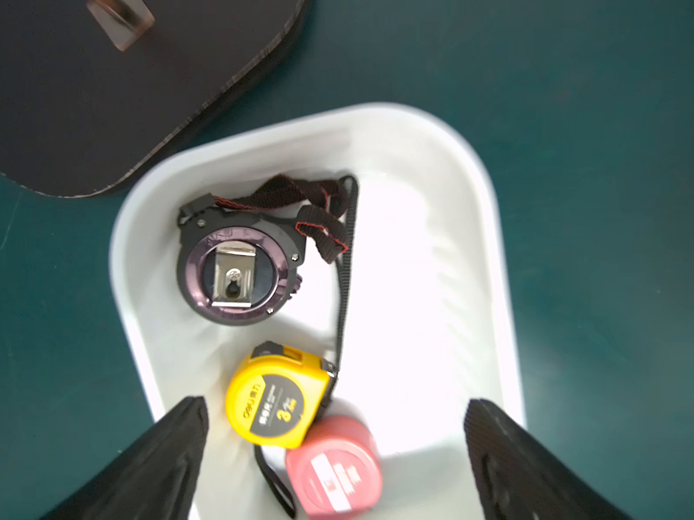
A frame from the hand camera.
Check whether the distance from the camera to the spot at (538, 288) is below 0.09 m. no
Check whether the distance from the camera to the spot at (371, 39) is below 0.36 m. yes
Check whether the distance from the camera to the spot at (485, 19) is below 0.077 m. no
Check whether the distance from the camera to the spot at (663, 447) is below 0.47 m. yes
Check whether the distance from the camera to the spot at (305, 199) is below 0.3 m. yes
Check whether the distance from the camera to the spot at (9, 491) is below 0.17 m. no
